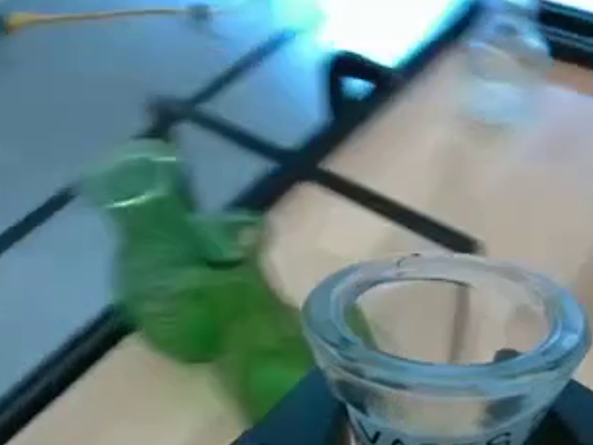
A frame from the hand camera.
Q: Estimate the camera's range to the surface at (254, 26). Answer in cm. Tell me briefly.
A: 257.2 cm, roughly.
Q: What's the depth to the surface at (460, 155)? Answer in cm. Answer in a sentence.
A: The camera is 56.1 cm from the surface at (460, 155).
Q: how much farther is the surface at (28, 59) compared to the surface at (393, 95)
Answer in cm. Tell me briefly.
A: By about 197.6 cm.
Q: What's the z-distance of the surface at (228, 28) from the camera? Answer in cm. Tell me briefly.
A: Estimated at 258.3 cm.
